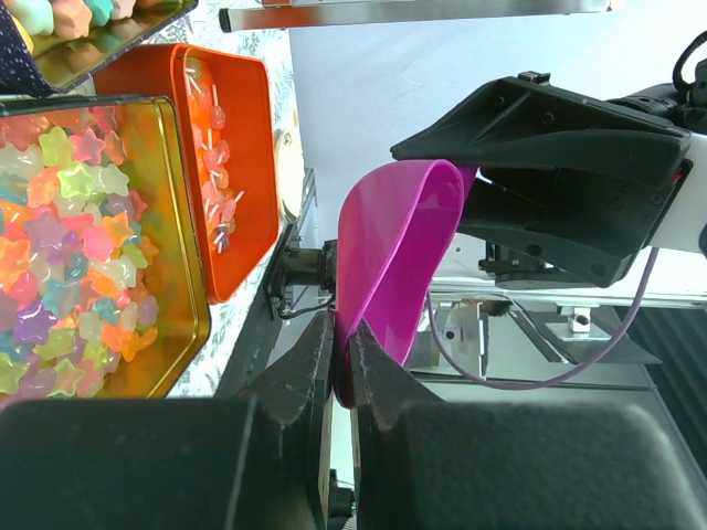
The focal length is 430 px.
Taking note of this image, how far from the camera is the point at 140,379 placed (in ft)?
0.91

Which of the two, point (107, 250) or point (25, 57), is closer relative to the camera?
point (25, 57)

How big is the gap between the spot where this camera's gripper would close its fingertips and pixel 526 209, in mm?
145

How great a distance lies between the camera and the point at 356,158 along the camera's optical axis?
35.38 inches

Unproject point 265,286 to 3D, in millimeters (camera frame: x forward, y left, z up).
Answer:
(636, 116, -26)

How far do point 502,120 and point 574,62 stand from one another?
0.68 m

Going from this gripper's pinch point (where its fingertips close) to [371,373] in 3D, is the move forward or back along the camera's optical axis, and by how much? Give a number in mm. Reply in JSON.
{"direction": "back", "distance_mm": 60}

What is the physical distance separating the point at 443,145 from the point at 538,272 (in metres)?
0.39

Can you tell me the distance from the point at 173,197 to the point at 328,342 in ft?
0.70

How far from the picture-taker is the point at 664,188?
0.19 metres

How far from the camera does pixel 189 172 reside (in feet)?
0.93

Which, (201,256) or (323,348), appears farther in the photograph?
(201,256)

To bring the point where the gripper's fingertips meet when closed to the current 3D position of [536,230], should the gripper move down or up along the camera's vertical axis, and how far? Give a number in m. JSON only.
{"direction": "up", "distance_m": 0.038}

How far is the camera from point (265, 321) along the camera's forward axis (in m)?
0.64

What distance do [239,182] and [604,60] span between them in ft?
2.19

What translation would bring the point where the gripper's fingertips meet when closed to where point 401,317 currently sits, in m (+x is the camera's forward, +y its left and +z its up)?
(0.030, -0.025, -0.002)

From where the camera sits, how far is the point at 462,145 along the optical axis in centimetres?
20.6

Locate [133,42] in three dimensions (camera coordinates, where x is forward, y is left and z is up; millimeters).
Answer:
(221, 109, 117)

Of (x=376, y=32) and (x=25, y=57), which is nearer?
(x=25, y=57)

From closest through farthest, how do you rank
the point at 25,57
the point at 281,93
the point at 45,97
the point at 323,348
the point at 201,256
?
the point at 323,348, the point at 25,57, the point at 45,97, the point at 201,256, the point at 281,93

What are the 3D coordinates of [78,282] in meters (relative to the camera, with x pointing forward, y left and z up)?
(0.239, 0.148, -0.007)

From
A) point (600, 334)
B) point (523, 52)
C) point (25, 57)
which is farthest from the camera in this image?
point (600, 334)

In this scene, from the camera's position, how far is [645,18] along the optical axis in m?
0.69

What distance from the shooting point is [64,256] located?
228 mm

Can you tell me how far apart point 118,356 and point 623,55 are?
2.837 ft

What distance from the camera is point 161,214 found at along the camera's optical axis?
29.1 cm

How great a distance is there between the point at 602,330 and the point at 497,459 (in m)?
1.18
